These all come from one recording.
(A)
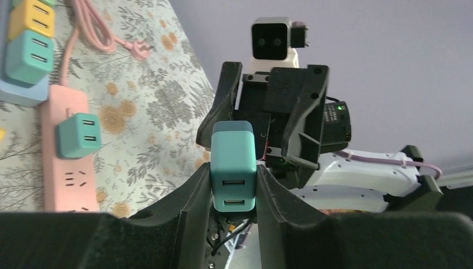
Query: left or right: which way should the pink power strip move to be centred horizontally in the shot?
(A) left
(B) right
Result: (B) right
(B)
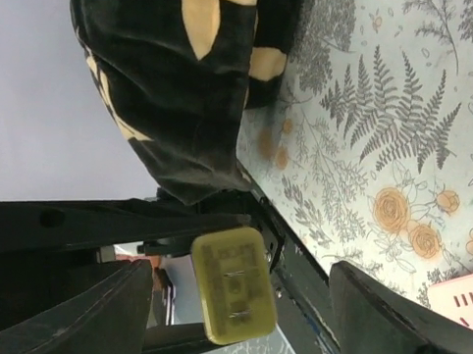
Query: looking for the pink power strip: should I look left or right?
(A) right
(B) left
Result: (A) right
